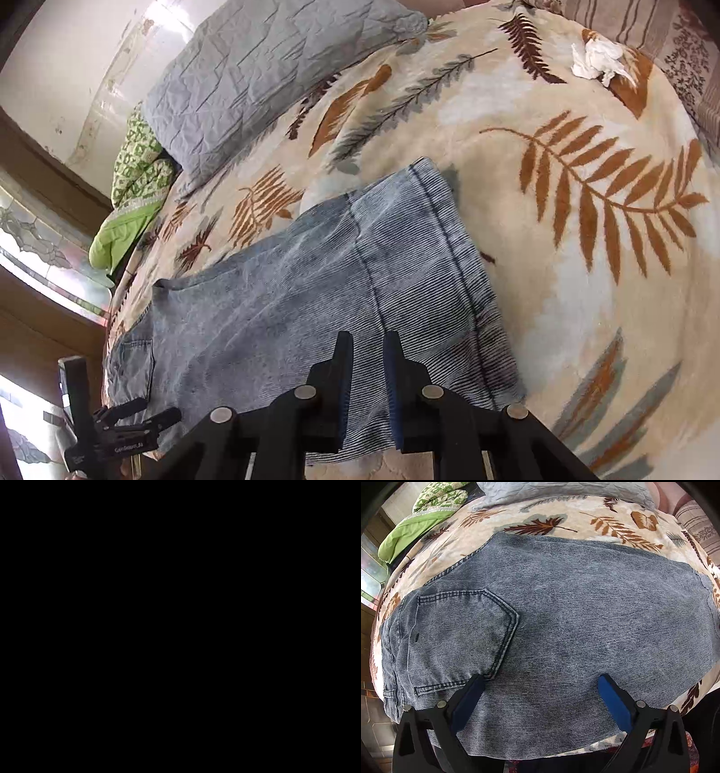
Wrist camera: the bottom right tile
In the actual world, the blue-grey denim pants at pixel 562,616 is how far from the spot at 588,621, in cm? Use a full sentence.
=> As the crow flies, the blue-grey denim pants at pixel 562,616 to the spot at 588,621 is 2.2cm.
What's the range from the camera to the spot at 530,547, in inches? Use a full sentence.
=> In this image, the depth of the spot at 530,547 is roughly 5.6in.
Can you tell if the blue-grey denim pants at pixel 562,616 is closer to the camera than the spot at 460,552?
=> yes
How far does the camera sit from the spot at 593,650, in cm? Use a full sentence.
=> The spot at 593,650 sits 10.6cm from the camera.
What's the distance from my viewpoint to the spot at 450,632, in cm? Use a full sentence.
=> The spot at 450,632 sits 11.6cm from the camera.
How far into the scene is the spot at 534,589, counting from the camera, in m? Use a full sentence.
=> From the viewpoint of this photo, the spot at 534,589 is 0.127m away.
